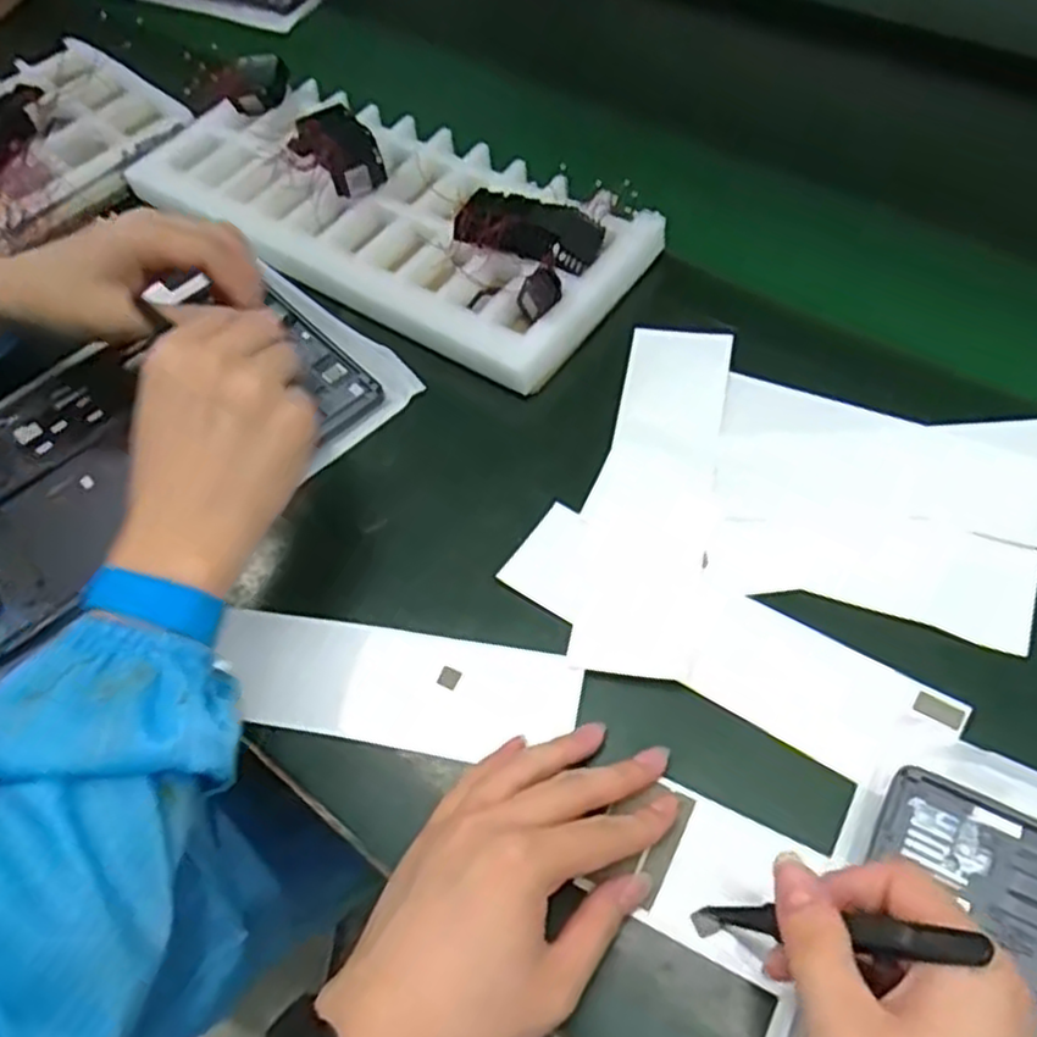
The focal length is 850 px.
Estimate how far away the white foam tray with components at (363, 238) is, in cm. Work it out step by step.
Endpoints: (206, 112), (608, 313)
True span ≈ 30.5 cm
Apparent span = √((608 − 206)² + (313 − 112)²) = 449 px
Depth = focal length × true span ÷ apparent span = 850 × 30.5 ÷ 449 = 57.7 cm
